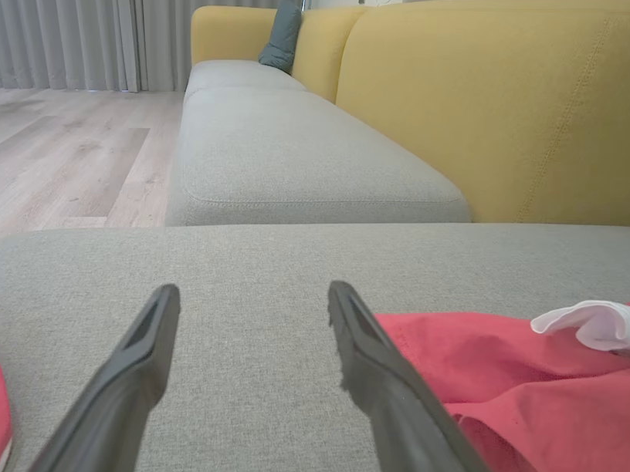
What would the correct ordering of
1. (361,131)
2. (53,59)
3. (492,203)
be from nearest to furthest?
(492,203)
(361,131)
(53,59)

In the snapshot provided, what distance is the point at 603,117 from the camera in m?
0.655

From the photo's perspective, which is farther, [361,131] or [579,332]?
[361,131]

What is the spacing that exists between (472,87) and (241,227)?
2.039 ft

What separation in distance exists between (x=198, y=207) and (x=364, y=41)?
3.477 ft

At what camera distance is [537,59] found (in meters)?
0.694

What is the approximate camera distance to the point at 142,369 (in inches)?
2.76

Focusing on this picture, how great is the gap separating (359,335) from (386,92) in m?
1.232

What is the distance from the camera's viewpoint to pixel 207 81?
5.531 ft

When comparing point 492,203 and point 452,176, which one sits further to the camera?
point 452,176

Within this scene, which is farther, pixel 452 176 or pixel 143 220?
pixel 143 220

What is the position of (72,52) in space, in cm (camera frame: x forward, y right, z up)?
(307.2, -210.5, 162.6)

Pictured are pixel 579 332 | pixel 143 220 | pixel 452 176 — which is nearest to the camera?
pixel 579 332

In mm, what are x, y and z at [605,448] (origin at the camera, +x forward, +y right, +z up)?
(212, 154, -113)

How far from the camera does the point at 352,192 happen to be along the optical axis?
0.691m

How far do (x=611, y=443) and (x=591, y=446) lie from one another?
13 millimetres

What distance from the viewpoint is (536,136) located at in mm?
695

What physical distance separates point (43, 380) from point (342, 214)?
0.523 m

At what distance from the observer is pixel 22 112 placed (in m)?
2.337

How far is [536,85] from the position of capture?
69.0 cm

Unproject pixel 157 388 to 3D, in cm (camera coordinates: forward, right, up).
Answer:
(7.5, -3.4, -3.3)

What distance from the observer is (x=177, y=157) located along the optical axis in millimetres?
817

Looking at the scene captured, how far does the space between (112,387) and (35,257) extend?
1.258 ft
